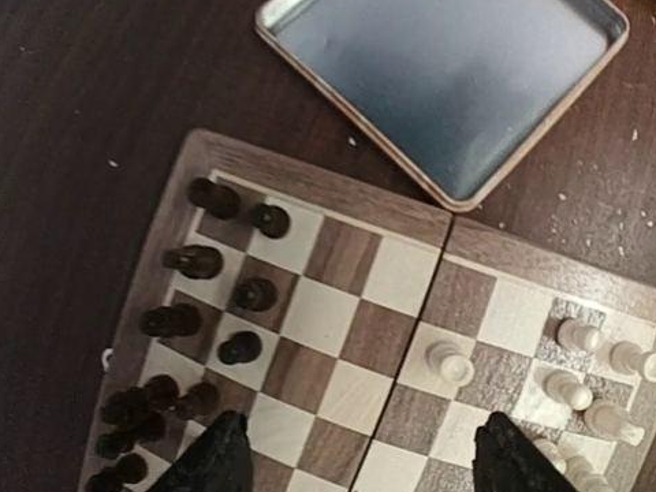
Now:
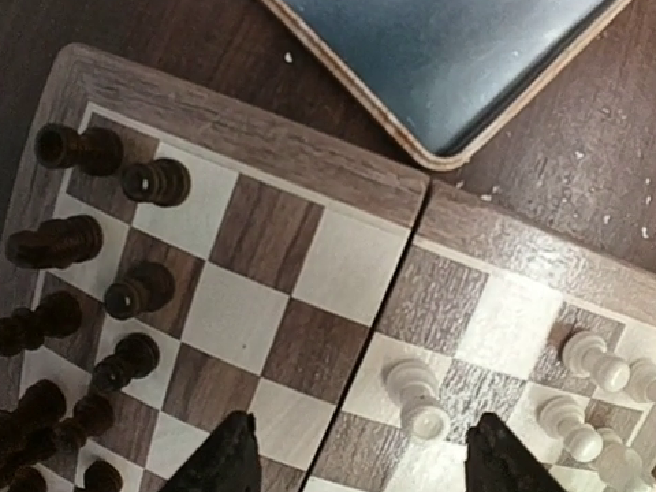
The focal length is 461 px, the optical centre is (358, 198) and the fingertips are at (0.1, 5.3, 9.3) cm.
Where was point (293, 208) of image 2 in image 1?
[361, 237]
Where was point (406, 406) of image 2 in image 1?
[444, 377]
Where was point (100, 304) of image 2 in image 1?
[219, 310]
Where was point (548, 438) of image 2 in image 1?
[555, 403]
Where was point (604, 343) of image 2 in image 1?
[591, 328]
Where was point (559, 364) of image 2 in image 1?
[557, 344]
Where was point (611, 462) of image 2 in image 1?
[606, 416]
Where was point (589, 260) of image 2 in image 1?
[573, 266]
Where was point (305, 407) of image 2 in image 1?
[370, 382]
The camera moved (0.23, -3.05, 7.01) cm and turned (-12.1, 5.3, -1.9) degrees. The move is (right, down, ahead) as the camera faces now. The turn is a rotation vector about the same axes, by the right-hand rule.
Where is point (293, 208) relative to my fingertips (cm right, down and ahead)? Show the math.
Match in image 1: (361, 237)
Lens distortion: small
Without the rotation = (361, 237) rotated by (12.1, -5.3, 1.9) degrees = (318, 139)
Shift in y = 139 - 208 = -69 px
Pixels from centre = 139 - 198 = -59 px
Depth = (focal length · move down - pixels from centre · move ahead) / shift = (461 · (-3.05) - (-59) · 7.01) / (-69) = (-1406.05 - (-413.59)) / (-69) = -992.46 / (-69) = 14.4 cm
Right of the camera = (x - centre x) · depth / focal length = (293 - 358) · 14.4 / 461 = -2.0 cm
Down from the camera = (y - centre y) · depth / focal length = (208 - 198) · 14.4 / 461 = 0.3 cm
From the fingertips = (right, down, depth) - fingertips = (-2.0, 0.3, 14.4) - (0.1, 5.3, 9.3) = (-2.1, -5.0, 5.1) cm
Between the fingers? no
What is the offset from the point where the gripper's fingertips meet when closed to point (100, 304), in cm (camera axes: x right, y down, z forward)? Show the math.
Match in image 1: (219, 310)
Lens distortion: large, but it mostly cancels out here
Without the rotation = (219, 310) rotated by (12.1, -5.3, 1.9) degrees = (173, 207)
Shift in y = 207 - 304 = -97 px
Pixels from centre = 207 - 198 = 9 px
Depth = (focal length · move down - pixels from centre · move ahead) / shift = (461 · (-3.05) - 9 · 7.01) / (-97) = (-1406.05 - 63.09) / (-97) = -1469.14 / (-97) = 15.1 cm
Right of the camera ≈ -9.6 cm
Down from the camera ≈ 4.0 cm
From the fingertips = (right, down, depth) - fingertips = (-9.6, 4.0, 15.1) - (0.1, 5.3, 9.3) = (-9.7, -1.3, 5.8) cm
Between the fingers? no
